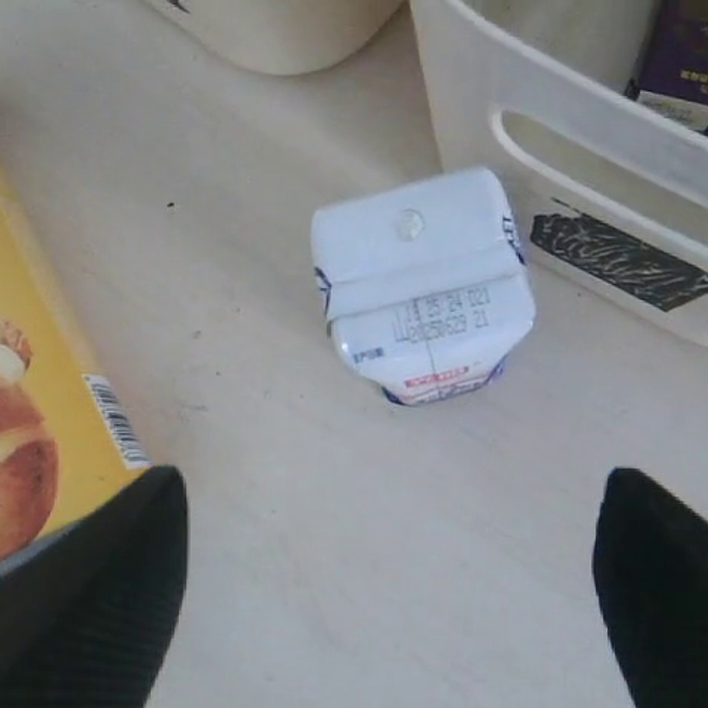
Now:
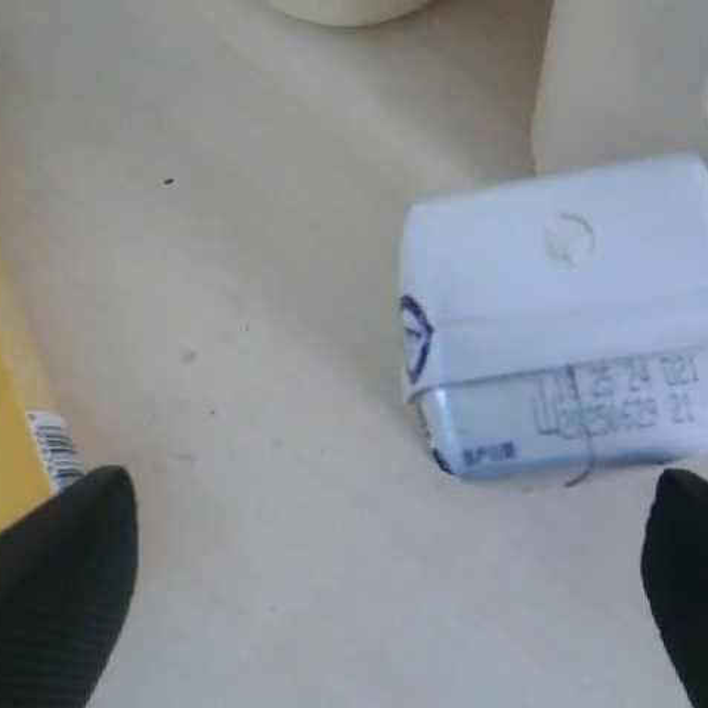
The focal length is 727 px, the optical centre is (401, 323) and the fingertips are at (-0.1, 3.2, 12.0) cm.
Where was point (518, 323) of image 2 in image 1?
[381, 277]
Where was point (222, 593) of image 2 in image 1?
[238, 502]
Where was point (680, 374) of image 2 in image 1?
[479, 299]
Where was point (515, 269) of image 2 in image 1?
[378, 245]
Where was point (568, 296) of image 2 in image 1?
[410, 258]
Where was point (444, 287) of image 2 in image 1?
[335, 260]
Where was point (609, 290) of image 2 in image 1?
[435, 252]
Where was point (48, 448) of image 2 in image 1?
[100, 398]
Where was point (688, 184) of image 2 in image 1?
[480, 185]
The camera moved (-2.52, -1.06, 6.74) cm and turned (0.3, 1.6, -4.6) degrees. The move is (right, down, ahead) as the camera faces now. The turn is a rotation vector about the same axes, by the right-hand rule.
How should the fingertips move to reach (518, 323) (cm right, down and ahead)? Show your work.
In image 1: (381, 277)
Lens distortion: small
Without the rotation = (381, 277) rotated by (-0.3, -1.6, 4.6) degrees = (364, 278)
Parallax in x = 364 - 518 = -154 px
Pixels from centre = 364 - 401 = -37 px
Depth = (focal length * move right - pixels from centre * move ahead) / parallax = (727 * (-2.52) - (-37) * 6.74) / (-154) = (-1832.04 - (-249.38)) / (-154) = -1582.66 / (-154) = 10.3 cm
Right of the camera = (x - centre x) * depth / focal length = (518 - 401) * 10.3 / 727 = 1.7 cm
Down from the camera = (y - centre y) * depth / focal length = (323 - 323) * 10.3 / 727 = 0.0 cm
Offset = (right, down, depth) - fingertips = (1.7, 0.0, 10.3) - (-0.1, 3.2, 12.0) = (1.8, -3.2, -1.7) cm
Between the fingers? no
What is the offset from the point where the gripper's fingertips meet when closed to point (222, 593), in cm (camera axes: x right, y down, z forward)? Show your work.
In image 1: (238, 502)
Lens distortion: small
Without the rotation = (238, 502) rotated by (-0.3, -1.6, 4.6) degrees = (202, 493)
Parallax in y = 493 - 593 = -100 px
Pixels from centre = 493 - 323 = 170 px
Depth = (focal length * move down - pixels from centre * move ahead) / parallax = (727 * (-1.06) - 170 * 6.74) / (-100) = (-770.62 - 1145.8) / (-100) = -1916.42 / (-100) = 19.2 cm
Right of the camera = (x - centre x) * depth / focal length = (222 - 401) * 19.2 / 727 = -4.7 cm
Down from the camera = (y - centre y) * depth / focal length = (593 - 323) * 19.2 / 727 = 7.1 cm
Offset = (right, down, depth) - fingertips = (-4.7, 7.1, 19.2) - (-0.1, 3.2, 12.0) = (-4.6, 3.9, 7.2) cm
Between the fingers? no
